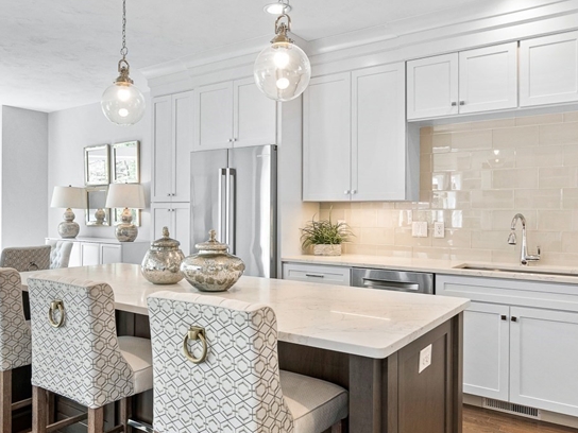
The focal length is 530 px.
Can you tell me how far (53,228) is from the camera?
23.9 feet

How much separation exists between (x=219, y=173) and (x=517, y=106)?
2.30 metres

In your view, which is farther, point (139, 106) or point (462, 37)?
point (462, 37)

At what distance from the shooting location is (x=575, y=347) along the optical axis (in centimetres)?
319

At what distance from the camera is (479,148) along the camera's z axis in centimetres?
400

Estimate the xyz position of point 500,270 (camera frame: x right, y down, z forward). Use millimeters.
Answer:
(1449, 369, 3757)

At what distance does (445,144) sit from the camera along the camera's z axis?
13.6ft

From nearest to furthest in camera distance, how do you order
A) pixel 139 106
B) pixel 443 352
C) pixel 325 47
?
1. pixel 443 352
2. pixel 139 106
3. pixel 325 47

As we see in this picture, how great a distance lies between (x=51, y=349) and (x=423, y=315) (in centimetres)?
147

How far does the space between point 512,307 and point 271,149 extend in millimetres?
2053

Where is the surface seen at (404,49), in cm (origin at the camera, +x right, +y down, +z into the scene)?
(84, -123, 395)

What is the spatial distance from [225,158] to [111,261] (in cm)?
230

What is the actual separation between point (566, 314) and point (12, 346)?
301 cm

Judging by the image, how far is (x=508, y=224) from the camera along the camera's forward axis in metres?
3.90

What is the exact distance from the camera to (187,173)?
15.8 feet

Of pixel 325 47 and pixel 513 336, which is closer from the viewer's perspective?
pixel 513 336

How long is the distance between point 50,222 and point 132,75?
3025 millimetres

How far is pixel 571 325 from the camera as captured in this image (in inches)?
126

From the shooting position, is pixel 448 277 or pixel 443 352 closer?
pixel 443 352

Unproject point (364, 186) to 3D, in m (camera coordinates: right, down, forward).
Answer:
(0.58, -0.24, 4.18)

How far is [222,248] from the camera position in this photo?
2287mm

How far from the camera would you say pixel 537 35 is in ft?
11.3

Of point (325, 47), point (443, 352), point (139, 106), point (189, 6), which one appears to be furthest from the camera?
point (325, 47)
